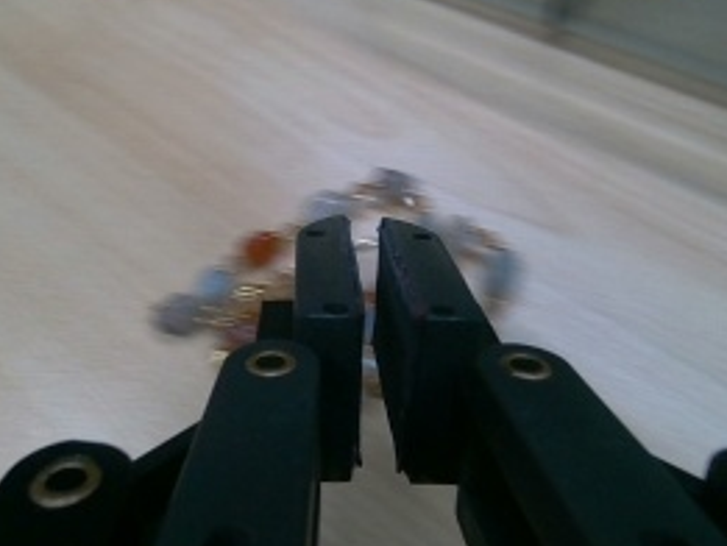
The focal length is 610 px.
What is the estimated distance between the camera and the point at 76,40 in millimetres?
184

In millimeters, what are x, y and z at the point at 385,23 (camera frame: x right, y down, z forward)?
(6, -72, 172)

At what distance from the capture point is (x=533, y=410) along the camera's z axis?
0.213 ft

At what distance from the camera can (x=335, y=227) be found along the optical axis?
98mm

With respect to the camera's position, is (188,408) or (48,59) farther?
(48,59)

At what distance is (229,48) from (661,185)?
12.1cm

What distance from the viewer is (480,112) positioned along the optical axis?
0.507 feet

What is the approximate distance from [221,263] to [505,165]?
0.071 meters

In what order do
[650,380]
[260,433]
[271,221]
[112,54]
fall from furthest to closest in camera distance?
1. [112,54]
2. [271,221]
3. [650,380]
4. [260,433]

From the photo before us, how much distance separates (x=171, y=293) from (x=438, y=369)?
82 millimetres

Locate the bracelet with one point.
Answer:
(263, 249)

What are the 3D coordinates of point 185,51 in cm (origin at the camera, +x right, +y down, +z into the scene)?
(-5.4, -6.7, 17.6)

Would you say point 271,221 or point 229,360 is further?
point 271,221

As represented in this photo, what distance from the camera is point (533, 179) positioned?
0.472ft

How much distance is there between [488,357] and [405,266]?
0.79 inches

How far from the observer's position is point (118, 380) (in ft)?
0.425

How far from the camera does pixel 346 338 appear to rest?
77mm

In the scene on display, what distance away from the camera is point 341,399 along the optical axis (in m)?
0.080
